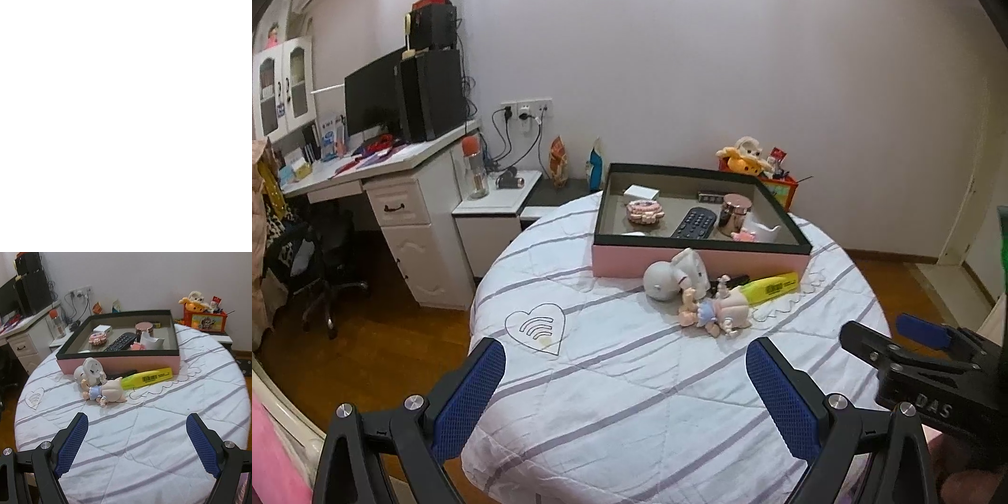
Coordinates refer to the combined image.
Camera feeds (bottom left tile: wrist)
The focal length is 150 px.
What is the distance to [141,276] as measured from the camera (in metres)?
0.992

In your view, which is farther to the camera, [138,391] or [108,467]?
[138,391]

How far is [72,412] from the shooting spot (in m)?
0.271

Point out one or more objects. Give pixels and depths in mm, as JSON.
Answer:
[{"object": "yellow highlighter pen", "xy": [151, 376], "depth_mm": 286}, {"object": "white curved holder", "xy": [152, 342], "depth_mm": 304}, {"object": "pale round figurine", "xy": [78, 375], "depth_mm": 293}, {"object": "small white alarm clock", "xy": [93, 369], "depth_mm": 285}, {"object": "copper-coloured metal jar", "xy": [145, 328], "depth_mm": 347}, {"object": "blue dress", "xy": [94, 391], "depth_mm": 272}]

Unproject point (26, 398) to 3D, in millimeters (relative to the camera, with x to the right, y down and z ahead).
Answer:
(-258, 52, 317)

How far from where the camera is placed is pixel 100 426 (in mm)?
240

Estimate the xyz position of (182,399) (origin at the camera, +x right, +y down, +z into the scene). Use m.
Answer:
(0.101, 0.039, 0.251)

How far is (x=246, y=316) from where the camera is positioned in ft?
3.235

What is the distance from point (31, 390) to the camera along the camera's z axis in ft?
1.094

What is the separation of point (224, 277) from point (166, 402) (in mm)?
1284

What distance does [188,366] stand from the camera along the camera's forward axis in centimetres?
30.8

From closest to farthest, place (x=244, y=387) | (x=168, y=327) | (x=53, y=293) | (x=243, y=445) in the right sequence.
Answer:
(x=243, y=445)
(x=244, y=387)
(x=168, y=327)
(x=53, y=293)

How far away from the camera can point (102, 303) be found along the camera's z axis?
1210 mm

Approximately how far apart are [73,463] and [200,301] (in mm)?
1102

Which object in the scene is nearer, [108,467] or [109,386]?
[108,467]

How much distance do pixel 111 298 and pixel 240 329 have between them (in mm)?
1292

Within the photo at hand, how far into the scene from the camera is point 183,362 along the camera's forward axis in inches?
12.54

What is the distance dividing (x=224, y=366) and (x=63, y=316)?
145.4 centimetres
